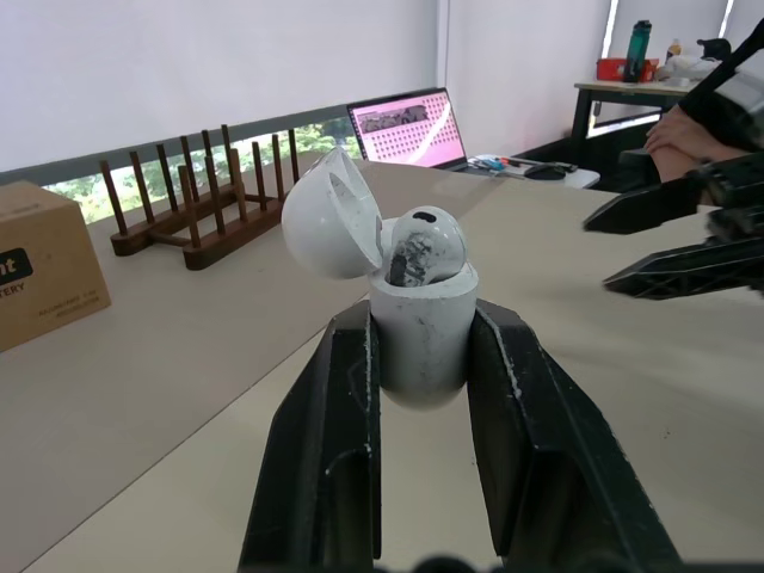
If the open-lidded white plastic earbud case at (338, 235) marks the destination, how far should the small white earbud at (427, 239) travel left/right, up/down and forward/back as the camera sees it? Use centimeters.
Answer:
Left by 1.6 centimetres, then up by 0.0 centimetres, then back by 0.4 centimetres.
Is the small white earbud over 3 centimetres across?
Answer:
No.
